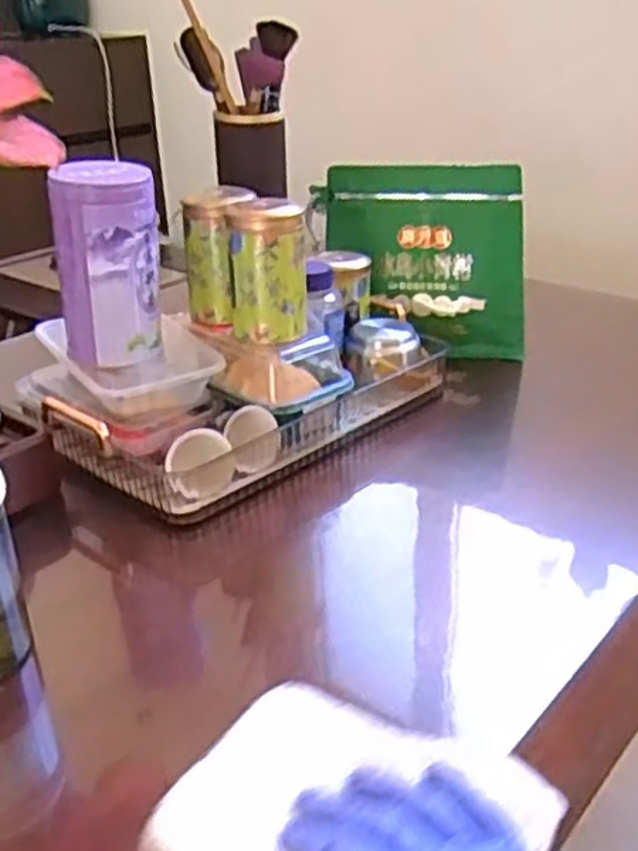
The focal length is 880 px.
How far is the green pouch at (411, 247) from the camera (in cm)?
100.4
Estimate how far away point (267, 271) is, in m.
0.737
